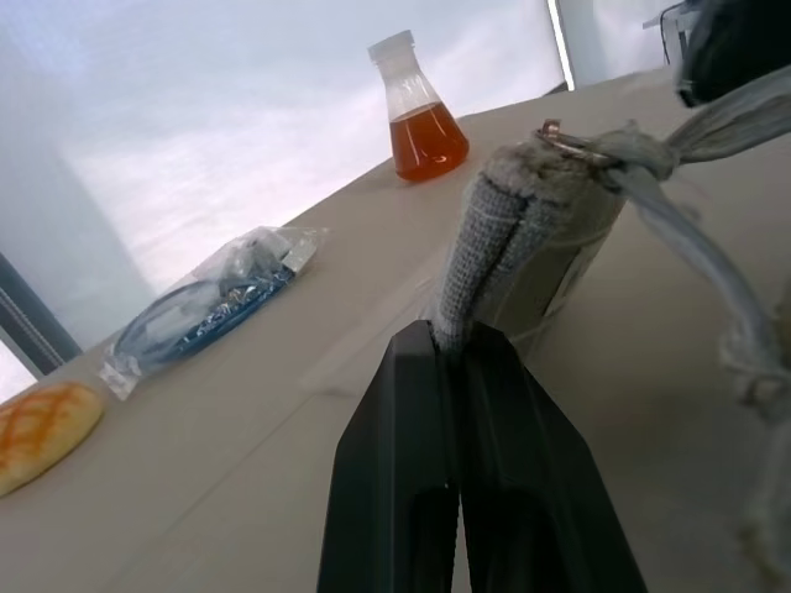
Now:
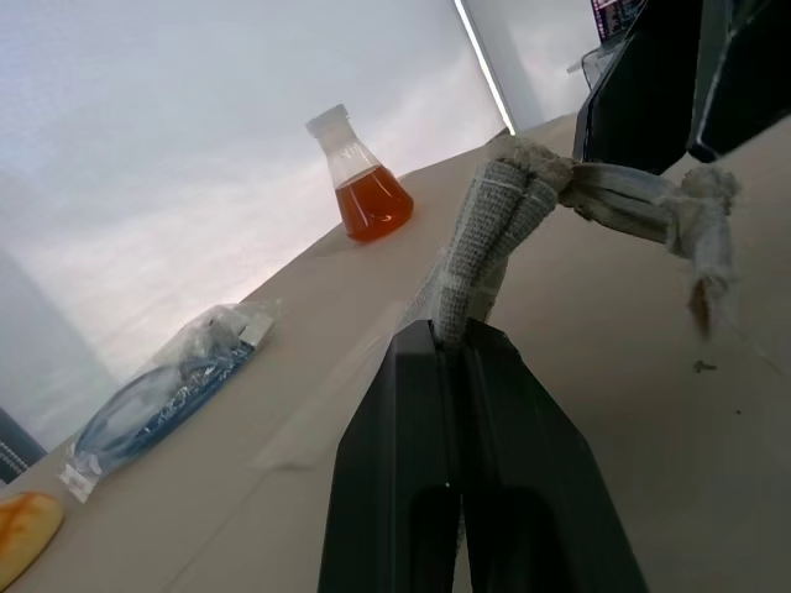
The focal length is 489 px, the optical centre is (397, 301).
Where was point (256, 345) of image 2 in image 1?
[297, 271]
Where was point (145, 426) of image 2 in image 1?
[184, 336]
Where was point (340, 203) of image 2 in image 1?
[393, 137]
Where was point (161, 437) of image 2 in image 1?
[200, 348]
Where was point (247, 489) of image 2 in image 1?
[288, 409]
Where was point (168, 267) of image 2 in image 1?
[210, 183]
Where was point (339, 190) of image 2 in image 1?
[394, 124]
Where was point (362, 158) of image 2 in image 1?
[422, 93]
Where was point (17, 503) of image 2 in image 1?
[62, 391]
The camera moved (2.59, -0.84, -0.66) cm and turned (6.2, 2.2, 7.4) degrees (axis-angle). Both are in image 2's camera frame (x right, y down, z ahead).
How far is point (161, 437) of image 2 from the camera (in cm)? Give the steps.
Same point in image 1: (200, 348)
Lens distortion: small
With the camera's turn undone = (200, 348) rotated by (-6.2, -2.2, -7.4) degrees = (185, 431)
Disparity in x = 185 - 161 = 24 px
Pixels from centre = 185 - 397 = -212 px
Depth = (focal length × move right - pixels from centre × move ahead) / disparity = (489 × 2.59 - (-212) × (-0.66)) / 24 = (1266.51 - 139.92) / 24 = 1126.59 / 24 = 46.9 cm
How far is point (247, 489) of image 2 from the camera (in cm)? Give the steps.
Same point in image 1: (288, 409)
Lens distortion: small
With the camera's turn undone = (288, 409) rotated by (-6.2, -2.2, -7.4) degrees = (283, 482)
Disparity in x = 283 - 247 = 36 px
Pixels from centre = 283 - 397 = -114 px
Depth = (focal length × move right - pixels from centre × move ahead) / disparity = (489 × 2.59 - (-114) × (-0.66)) / 36 = (1266.51 - 75.24) / 36 = 1191.27 / 36 = 33.1 cm
